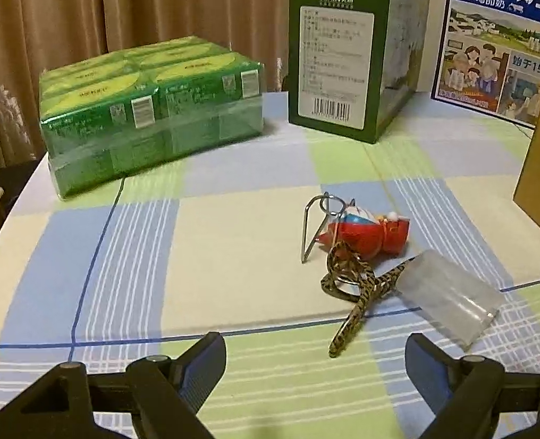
### Range to point (x=286, y=307)?
1: 22.5 inches 2: 11.4 inches 3: 5.8 inches 4: 2.9 inches
2

### Is point (x=448, y=337) set back farther from the camera than point (x=75, y=253)?
1: No 2: Yes
1

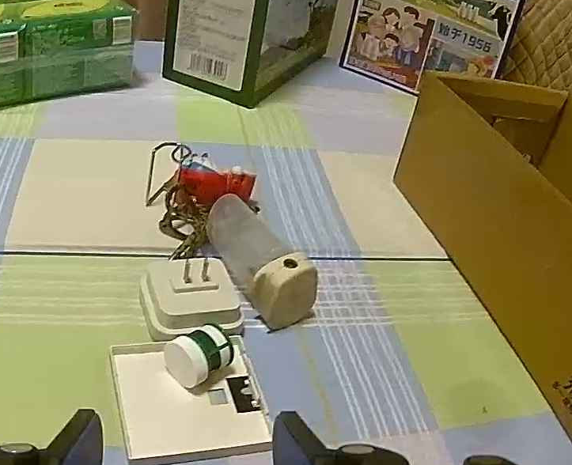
### Range to point (x=278, y=137)?
1: 199.3 inches 2: 50.2 inches 3: 100.0 inches 4: 25.2 inches
4

### Is point (x=506, y=242) set back farther from the camera than point (x=320, y=114)?
1: Yes 2: No
2

